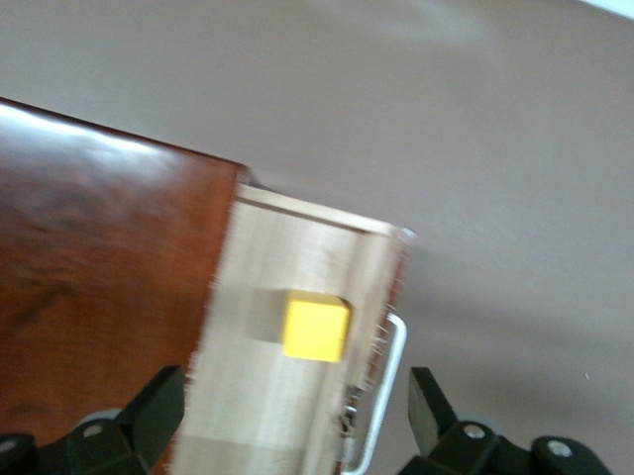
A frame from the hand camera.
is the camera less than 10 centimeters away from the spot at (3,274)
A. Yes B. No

B. No

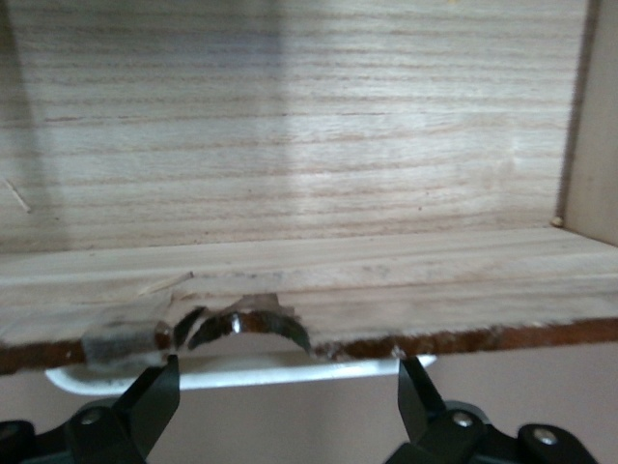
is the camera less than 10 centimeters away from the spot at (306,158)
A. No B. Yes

A. No

